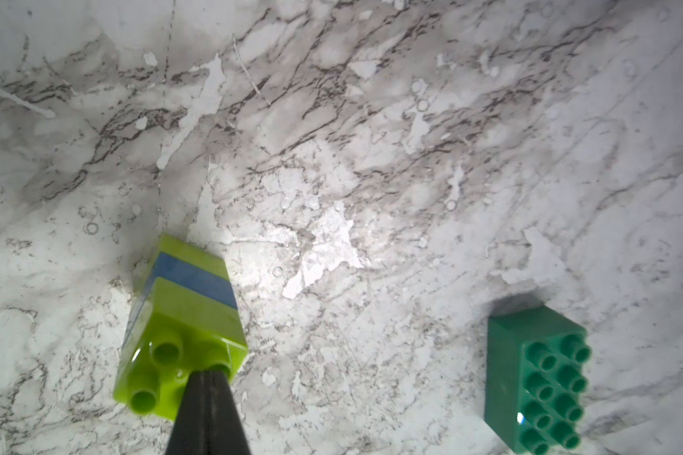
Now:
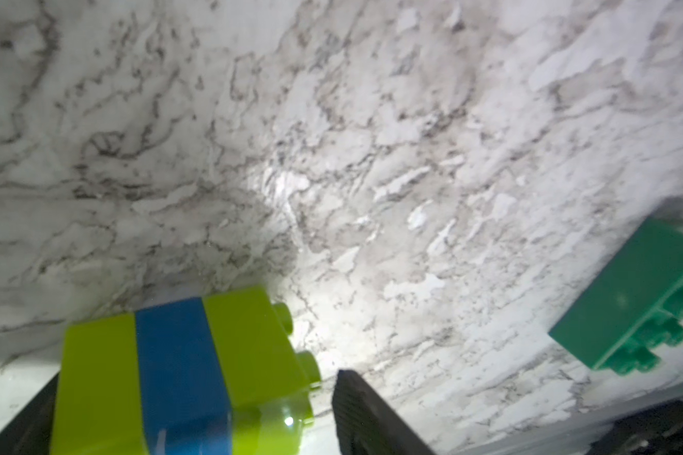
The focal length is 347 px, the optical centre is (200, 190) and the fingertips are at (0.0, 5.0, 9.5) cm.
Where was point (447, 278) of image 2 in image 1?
[326, 405]
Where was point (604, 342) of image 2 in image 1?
[511, 426]
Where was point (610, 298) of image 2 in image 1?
[498, 385]
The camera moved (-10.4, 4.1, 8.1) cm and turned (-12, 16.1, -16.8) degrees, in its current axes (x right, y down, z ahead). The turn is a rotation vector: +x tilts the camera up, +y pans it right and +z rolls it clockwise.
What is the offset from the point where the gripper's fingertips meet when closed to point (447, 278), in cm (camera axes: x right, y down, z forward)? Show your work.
In image 1: (326, 405)
Lens distortion: small
Without the rotation = (326, 405) rotated by (12, -16.1, 16.8) degrees = (170, 320)
Disparity in x = 170 − 447 = -277 px
Pixels from centre = 170 − 200 = -30 px
Depth = (focal length × move right − pixels from centre × move ahead) ÷ disparity = (347 × (-10.4) − (-30) × 8.1) ÷ (-277) = (-3608.8 − (-243)) ÷ (-277) = -3365.8 ÷ (-277) = 12.2 cm
Right of the camera ≈ 8.7 cm
Down from the camera ≈ 2.9 cm
Offset = (right, down, depth) − fingertips = (8.7, 2.9, 12.2) − (0.0, 5.0, 9.5) = (8.7, -2.1, 2.7) cm
If I closed now, would that point be between the fingertips? no
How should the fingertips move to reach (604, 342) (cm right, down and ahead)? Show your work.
In image 1: (511, 426)
Lens distortion: small
Without the rotation = (511, 426) rotated by (12, -16.1, 16.8) degrees = (297, 353)
Disparity in x = 297 − 604 = -307 px
Pixels from centre = 297 − 200 = 97 px
Depth = (focal length × move right − pixels from centre × move ahead) ÷ disparity = (347 × (-10.4) − 97 × 8.1) ÷ (-307) = (-3608.8 − 785.7) ÷ (-307) = -4394.5 ÷ (-307) = 14.3 cm
Right of the camera ≈ 16.8 cm
Down from the camera ≈ 5.9 cm
Offset = (right, down, depth) − fingertips = (16.8, 5.9, 14.3) − (0.0, 5.0, 9.5) = (16.8, 0.9, 4.8) cm
If I closed now, would that point be between the fingertips? no
